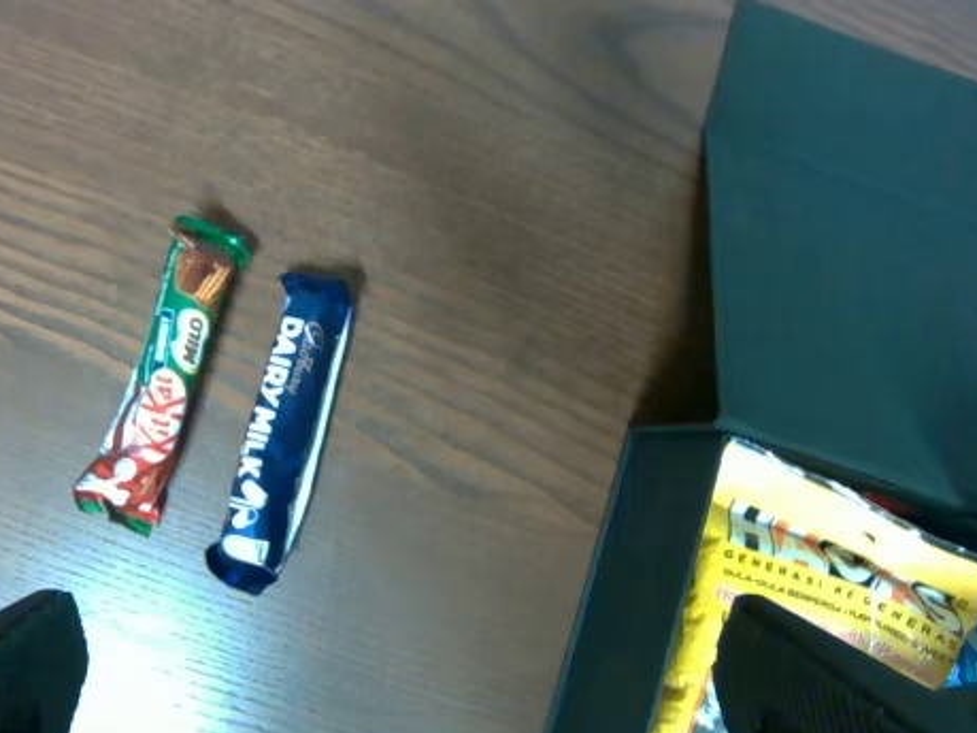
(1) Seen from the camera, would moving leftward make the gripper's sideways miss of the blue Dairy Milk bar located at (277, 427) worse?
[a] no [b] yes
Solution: a
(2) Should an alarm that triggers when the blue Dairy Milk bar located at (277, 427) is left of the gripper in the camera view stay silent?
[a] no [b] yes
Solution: a
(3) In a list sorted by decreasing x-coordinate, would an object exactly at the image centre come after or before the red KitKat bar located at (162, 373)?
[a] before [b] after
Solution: a
